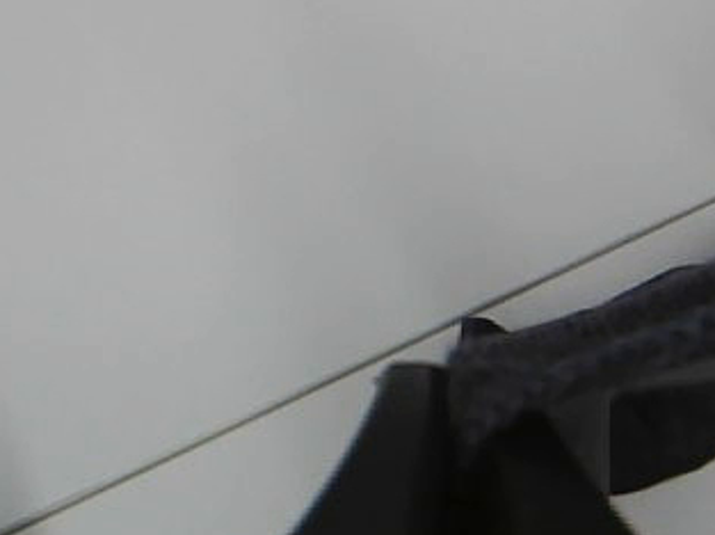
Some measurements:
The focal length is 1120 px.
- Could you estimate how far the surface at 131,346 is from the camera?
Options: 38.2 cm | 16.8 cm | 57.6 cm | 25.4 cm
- 57.6 cm
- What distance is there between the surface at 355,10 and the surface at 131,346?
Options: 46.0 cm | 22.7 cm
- 22.7 cm
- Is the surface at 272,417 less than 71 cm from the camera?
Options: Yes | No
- Yes
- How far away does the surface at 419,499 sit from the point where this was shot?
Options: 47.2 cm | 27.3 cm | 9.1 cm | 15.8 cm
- 9.1 cm
